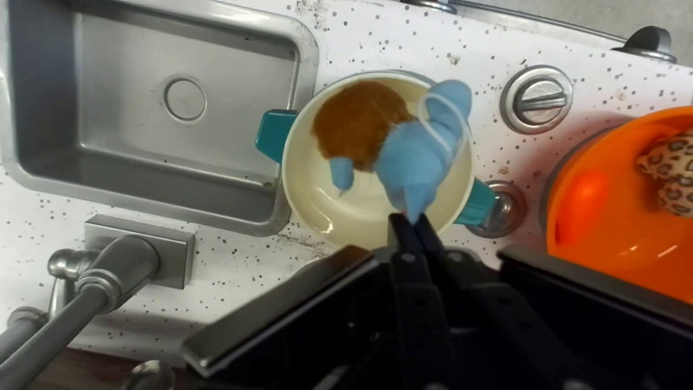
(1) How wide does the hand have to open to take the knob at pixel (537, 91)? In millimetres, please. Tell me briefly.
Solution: Somewhere near 52mm.
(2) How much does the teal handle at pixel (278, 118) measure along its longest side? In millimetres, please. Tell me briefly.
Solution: Looks like 32mm.
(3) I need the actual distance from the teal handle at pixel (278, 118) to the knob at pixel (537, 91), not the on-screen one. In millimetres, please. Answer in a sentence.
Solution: That's roughly 196mm.
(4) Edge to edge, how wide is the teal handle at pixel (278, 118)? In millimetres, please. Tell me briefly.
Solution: Approximately 20mm.
